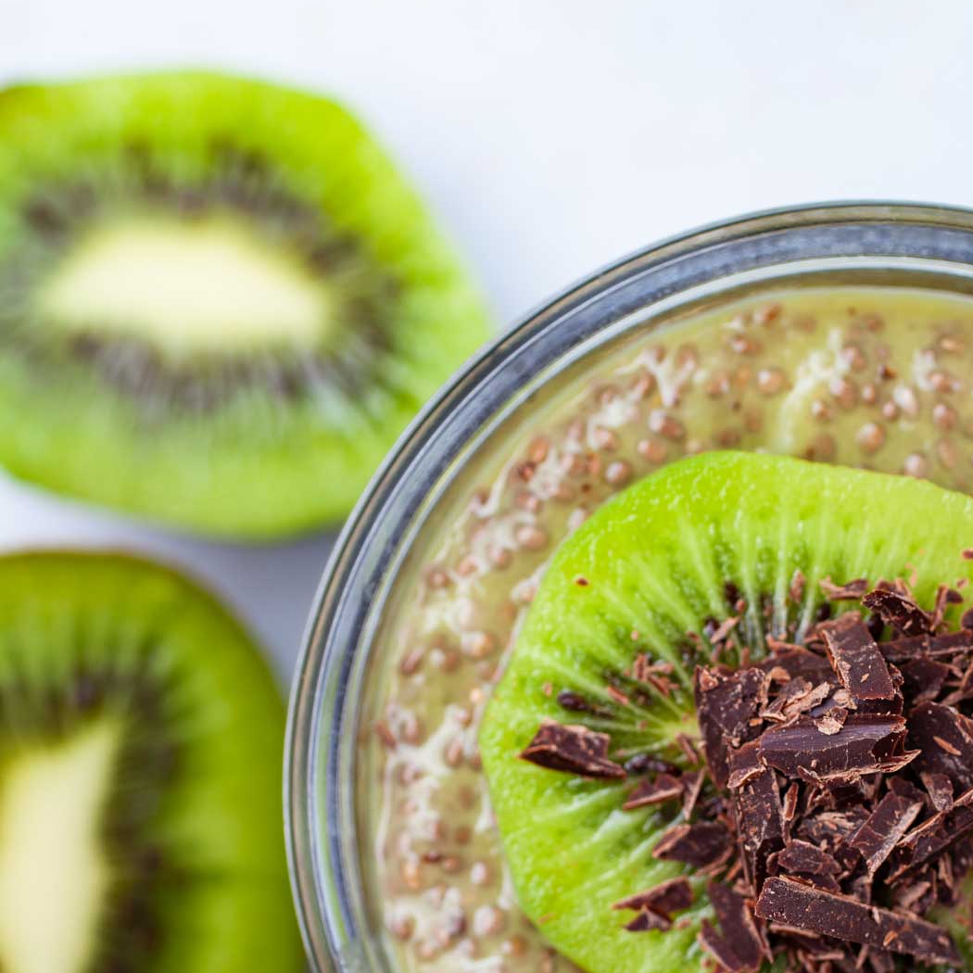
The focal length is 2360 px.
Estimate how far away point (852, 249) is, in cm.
17.8
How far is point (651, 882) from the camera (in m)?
0.173
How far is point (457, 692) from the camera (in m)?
0.177
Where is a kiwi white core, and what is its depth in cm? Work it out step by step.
Pixel: (185, 288)
Edges: (45, 278), (329, 301)
Apparent size = √((329 - 45)² + (301 - 278)²) = 285 px
True size ≈ 2.6 cm
Distance from the camera = focal length × true size / apparent size = 2360 × 2.6 / 285 = 21.5 cm
